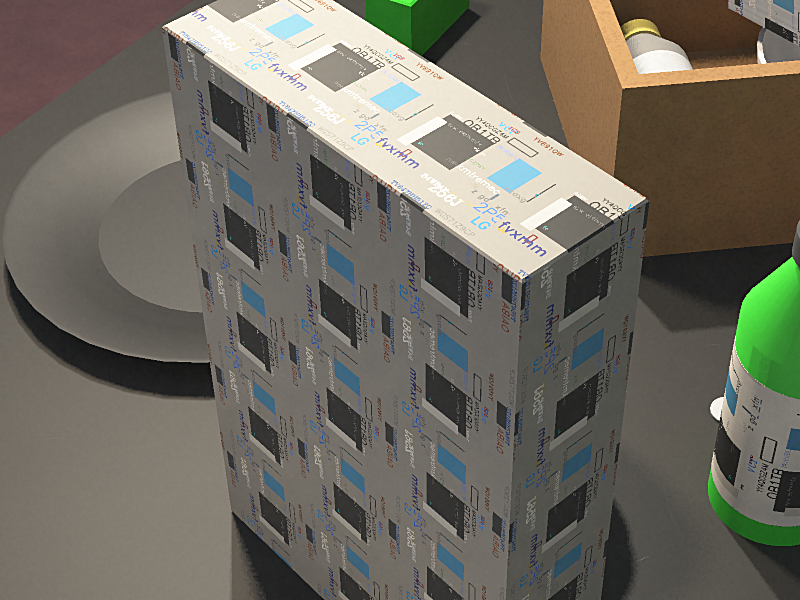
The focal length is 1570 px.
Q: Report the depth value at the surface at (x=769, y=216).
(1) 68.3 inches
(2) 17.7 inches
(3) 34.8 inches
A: (3) 34.8 inches
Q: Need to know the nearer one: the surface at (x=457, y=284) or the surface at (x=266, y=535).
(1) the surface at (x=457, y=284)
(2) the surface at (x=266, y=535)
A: (1) the surface at (x=457, y=284)
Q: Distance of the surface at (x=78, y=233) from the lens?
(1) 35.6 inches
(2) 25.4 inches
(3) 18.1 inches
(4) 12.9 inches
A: (1) 35.6 inches
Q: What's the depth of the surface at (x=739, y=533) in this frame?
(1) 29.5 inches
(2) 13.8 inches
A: (1) 29.5 inches
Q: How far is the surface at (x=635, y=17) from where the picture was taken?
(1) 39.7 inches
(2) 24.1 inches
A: (1) 39.7 inches
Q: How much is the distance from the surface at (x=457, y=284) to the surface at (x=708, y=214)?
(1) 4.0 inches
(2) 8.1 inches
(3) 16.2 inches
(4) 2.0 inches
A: (3) 16.2 inches
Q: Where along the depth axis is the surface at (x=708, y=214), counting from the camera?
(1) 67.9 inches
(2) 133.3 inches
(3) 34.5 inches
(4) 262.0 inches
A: (3) 34.5 inches
